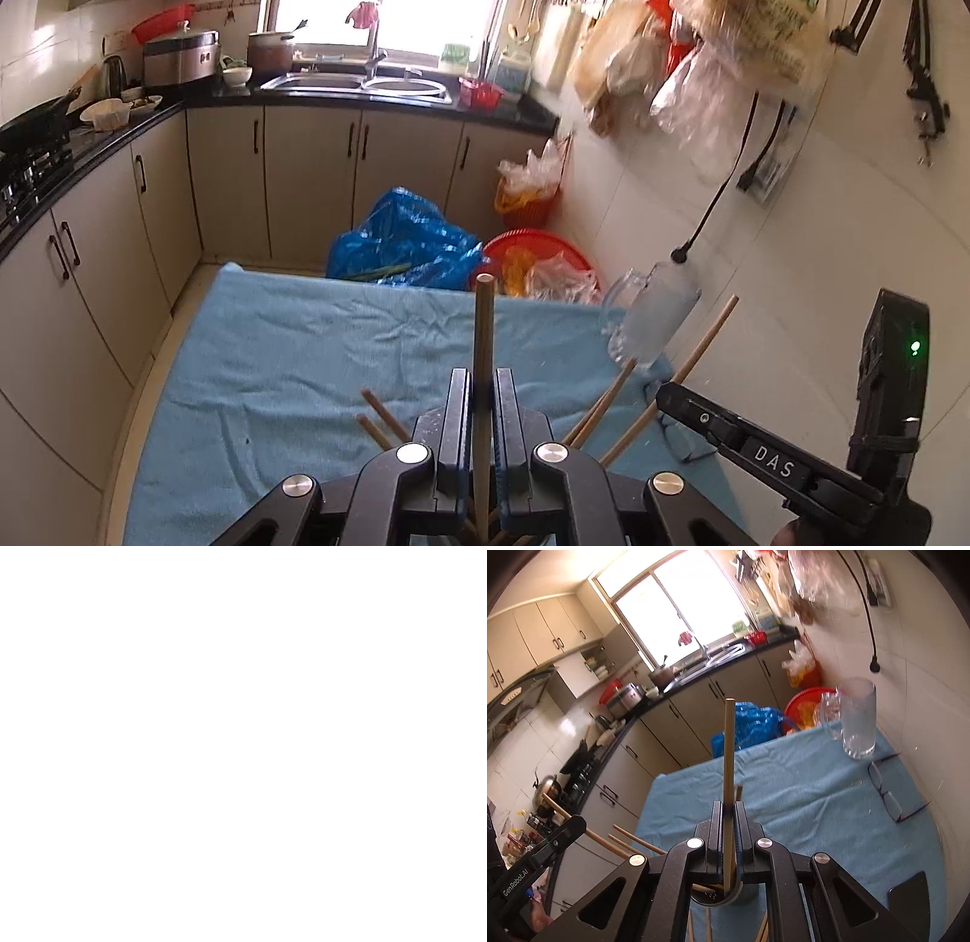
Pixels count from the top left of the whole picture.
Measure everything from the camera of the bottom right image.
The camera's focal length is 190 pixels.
**Question:** Is point (872, 823) further back in the scene than the blue cloth @ (804, 785)? Reply YES or NO.
**Answer:** NO.

**Question:** Less than 60 cm between the lens and point (725, 654)? Reply YES or NO.
**Answer:** NO.

**Question:** Does the gap between the lens and point (846, 656) exceed 94 cm? Reply YES or NO.
**Answer:** NO.

**Question:** How much depth separates point (726, 903) from point (874, 710)? (Unit: centimetres)
**Answer:** 6.1 cm.

**Question:** What's the depth of point (616, 642) in this frame? (Unit: centimetres)
**Answer:** 141.1 cm.

**Question:** What's the depth of point (669, 613) in this frame? (Unit: centimetres)
**Answer:** 135.2 cm.

